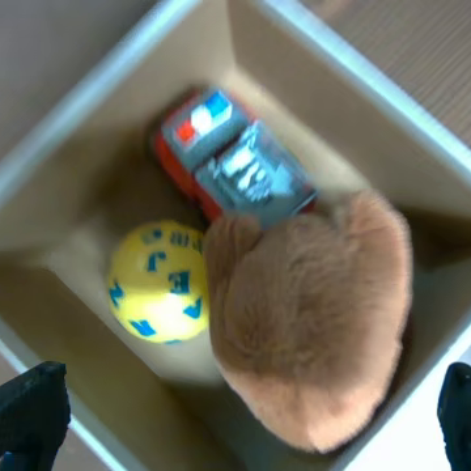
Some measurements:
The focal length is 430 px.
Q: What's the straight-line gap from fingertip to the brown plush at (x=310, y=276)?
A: 2.6 in
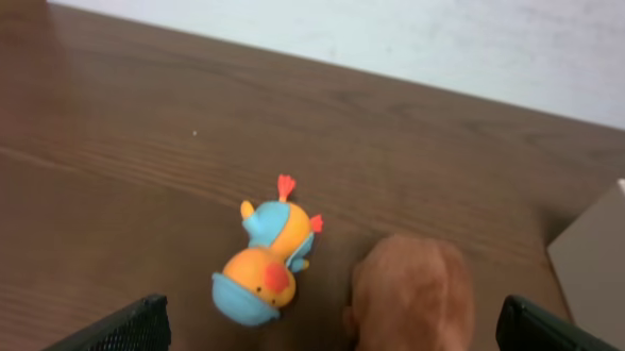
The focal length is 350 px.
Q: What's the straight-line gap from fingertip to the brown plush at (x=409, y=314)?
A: 4.6 in
